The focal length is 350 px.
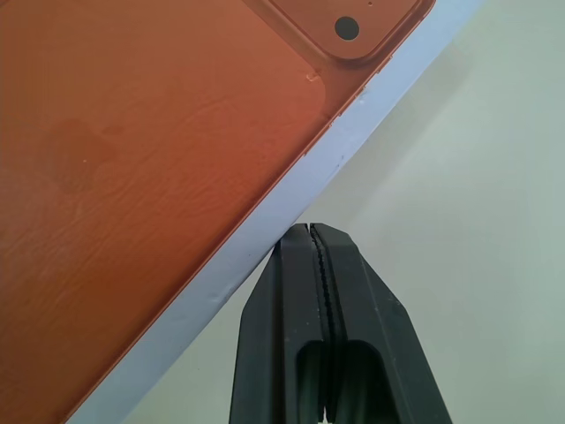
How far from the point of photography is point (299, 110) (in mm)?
99

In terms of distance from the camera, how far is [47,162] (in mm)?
89

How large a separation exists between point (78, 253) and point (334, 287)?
65 mm

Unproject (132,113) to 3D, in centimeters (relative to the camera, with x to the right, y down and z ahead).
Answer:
(-3.9, -2.7, 9.4)

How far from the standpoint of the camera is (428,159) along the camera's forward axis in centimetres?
14.7

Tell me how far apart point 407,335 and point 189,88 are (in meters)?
0.081

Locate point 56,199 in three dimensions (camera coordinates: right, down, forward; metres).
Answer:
(-0.057, -0.003, 0.088)

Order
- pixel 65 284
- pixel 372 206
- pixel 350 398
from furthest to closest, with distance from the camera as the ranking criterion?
1. pixel 372 206
2. pixel 65 284
3. pixel 350 398

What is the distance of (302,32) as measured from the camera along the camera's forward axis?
0.333 feet

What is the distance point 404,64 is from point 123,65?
76 mm

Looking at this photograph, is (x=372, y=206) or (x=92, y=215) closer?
(x=92, y=215)

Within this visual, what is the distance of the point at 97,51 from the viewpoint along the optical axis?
9.2 cm

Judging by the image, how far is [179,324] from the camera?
83 mm

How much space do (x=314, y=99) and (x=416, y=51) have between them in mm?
30

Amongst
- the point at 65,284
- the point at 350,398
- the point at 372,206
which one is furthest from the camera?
the point at 372,206

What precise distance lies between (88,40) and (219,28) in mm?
35

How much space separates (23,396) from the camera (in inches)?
3.36

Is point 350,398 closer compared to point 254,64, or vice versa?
point 350,398

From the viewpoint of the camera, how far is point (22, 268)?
0.086m

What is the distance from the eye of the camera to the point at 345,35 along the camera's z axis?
0.348 feet

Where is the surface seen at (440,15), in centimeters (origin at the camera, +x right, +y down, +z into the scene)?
(4.6, -5.5, 9.7)

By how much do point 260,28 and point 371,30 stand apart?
0.115ft

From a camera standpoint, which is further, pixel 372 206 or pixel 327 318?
pixel 372 206
